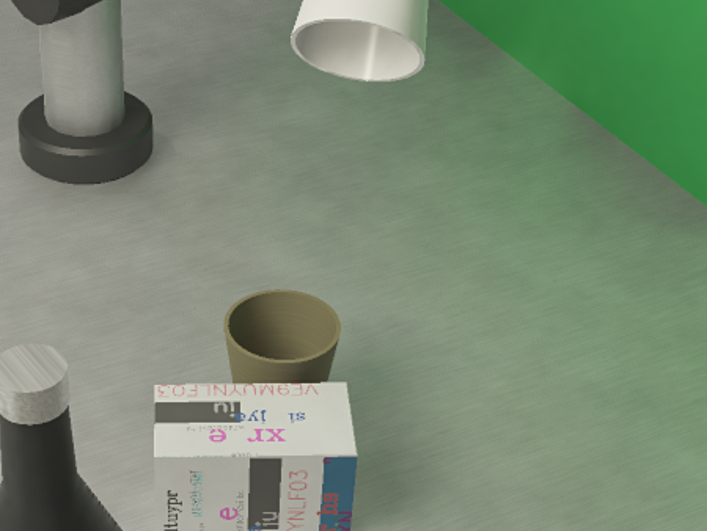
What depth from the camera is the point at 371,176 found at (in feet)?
4.102

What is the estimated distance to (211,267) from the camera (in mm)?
1130

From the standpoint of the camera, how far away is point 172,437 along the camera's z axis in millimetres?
867

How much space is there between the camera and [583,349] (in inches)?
42.48

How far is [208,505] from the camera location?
882 millimetres

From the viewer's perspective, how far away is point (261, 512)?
890mm

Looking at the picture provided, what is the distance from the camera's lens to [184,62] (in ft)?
4.572
